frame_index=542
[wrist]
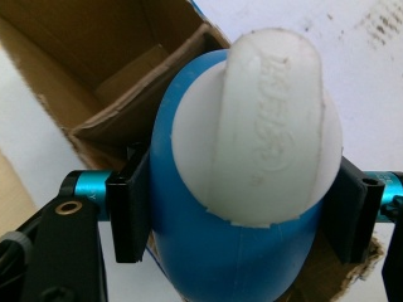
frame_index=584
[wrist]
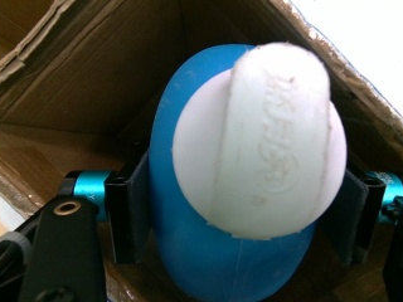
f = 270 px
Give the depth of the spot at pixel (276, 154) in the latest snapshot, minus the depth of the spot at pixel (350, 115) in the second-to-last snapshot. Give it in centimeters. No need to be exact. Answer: -24 centimeters.
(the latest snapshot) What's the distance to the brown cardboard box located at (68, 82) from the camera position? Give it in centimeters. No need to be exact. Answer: 11 centimeters.
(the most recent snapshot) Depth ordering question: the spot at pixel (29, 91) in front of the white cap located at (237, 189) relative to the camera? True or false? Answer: False.
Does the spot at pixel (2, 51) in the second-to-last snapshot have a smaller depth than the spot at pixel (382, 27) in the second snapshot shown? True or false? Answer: False.
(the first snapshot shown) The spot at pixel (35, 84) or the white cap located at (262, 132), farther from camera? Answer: The spot at pixel (35, 84).
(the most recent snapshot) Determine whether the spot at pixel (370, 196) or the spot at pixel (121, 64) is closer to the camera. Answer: The spot at pixel (370, 196).
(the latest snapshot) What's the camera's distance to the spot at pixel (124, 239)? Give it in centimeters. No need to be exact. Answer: 8 centimeters.
